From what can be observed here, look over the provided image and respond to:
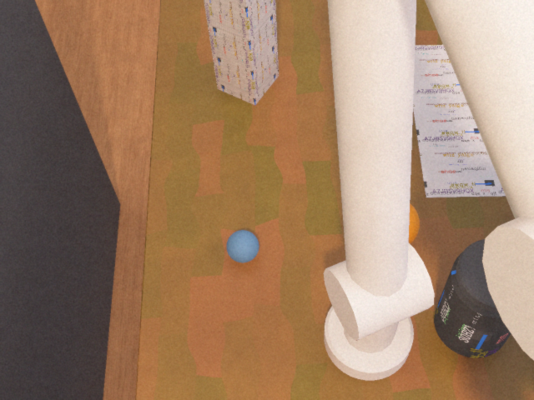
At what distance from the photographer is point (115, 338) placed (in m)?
1.791

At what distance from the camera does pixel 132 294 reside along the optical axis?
1860 millimetres

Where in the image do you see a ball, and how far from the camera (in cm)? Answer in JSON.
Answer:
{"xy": [242, 246], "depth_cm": 86.0}

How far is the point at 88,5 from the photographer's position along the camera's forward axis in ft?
8.295

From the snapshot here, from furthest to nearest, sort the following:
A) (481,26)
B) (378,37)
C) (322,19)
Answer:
(322,19)
(378,37)
(481,26)

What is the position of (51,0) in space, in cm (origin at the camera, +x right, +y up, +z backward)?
(-81.9, 75.8, -255.4)

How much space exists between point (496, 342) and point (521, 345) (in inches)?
17.39

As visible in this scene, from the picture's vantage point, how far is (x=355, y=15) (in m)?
0.447

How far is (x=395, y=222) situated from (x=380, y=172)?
0.220 feet

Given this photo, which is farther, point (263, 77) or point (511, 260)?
point (263, 77)

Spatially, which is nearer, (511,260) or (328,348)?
(511,260)

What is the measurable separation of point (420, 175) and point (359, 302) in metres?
0.348

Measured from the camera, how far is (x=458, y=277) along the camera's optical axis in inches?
28.12

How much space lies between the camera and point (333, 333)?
0.795 m

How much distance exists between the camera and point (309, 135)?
100.5cm

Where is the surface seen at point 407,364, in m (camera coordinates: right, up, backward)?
(0.169, -0.198, -0.807)

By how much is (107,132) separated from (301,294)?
4.836 ft

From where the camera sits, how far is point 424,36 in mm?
1109
